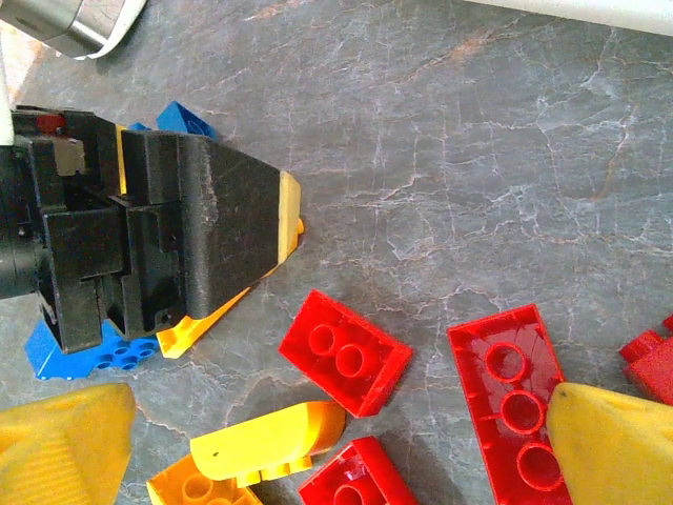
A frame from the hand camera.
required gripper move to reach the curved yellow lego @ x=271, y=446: 1.1 inches to the left, 2.6 inches down and 1.6 inches forward.
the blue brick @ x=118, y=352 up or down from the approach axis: Down.
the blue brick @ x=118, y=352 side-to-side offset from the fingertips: 5.1 inches to the left.
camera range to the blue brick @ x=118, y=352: 9.3 inches.
